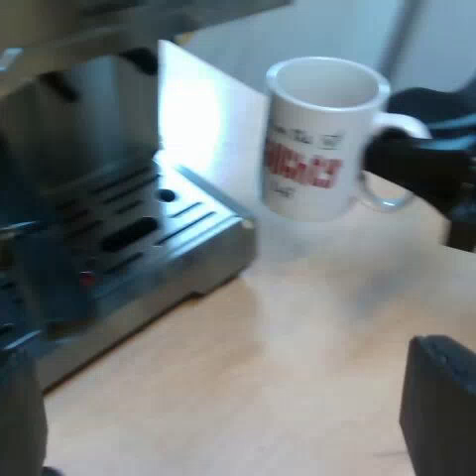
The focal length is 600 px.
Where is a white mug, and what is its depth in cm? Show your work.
Location: (317, 134)
Edge pixels: (342, 212), (350, 61)
Apparent size = √((350 − 342)² + (212 − 61)²) = 151 px
Real size ≈ 10.9 cm
Depth = focal length × real size / apparent size = 600 × 10.9 / 151 = 43.3 cm
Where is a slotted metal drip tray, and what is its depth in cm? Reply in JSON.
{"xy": [179, 223], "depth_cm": 47.2}
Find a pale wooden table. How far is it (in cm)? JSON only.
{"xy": [297, 337], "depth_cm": 47.9}
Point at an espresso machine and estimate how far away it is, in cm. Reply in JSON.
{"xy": [79, 148], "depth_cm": 47.2}
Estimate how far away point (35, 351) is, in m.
0.37
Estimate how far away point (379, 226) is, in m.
0.61
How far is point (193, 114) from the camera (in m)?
0.72
